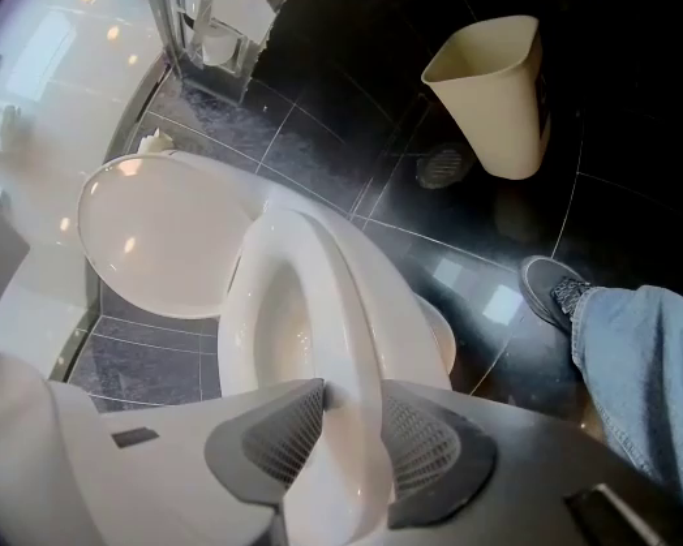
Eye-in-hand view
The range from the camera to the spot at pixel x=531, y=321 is 11.3 inches.
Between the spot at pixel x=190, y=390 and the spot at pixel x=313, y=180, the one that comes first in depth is the spot at pixel x=190, y=390.
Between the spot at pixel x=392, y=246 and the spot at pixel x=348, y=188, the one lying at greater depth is the spot at pixel x=348, y=188.
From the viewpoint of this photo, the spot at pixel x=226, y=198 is 14.4 inches away.
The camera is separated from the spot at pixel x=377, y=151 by 29.9 inches.
